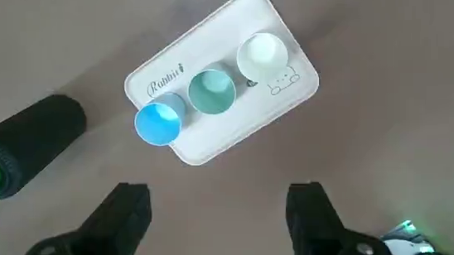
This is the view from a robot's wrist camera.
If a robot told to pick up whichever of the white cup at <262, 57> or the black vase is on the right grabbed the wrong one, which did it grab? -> The black vase.
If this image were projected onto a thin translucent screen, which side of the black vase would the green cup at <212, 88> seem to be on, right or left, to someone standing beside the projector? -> Right.
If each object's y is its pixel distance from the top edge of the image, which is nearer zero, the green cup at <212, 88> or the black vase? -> The green cup.
